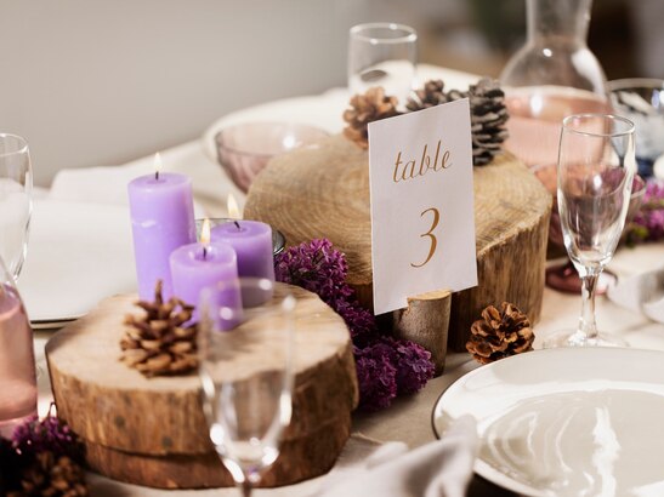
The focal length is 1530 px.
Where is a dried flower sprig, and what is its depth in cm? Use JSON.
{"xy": [368, 342], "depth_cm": 117.3}
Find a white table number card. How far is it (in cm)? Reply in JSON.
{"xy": [423, 204], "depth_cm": 117.1}
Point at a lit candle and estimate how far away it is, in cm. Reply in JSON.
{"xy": [159, 224], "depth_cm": 110.1}
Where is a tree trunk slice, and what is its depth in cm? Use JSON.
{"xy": [177, 410], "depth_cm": 100.5}
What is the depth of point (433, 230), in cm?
118.3
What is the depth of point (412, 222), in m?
1.168
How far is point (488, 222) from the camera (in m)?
1.279
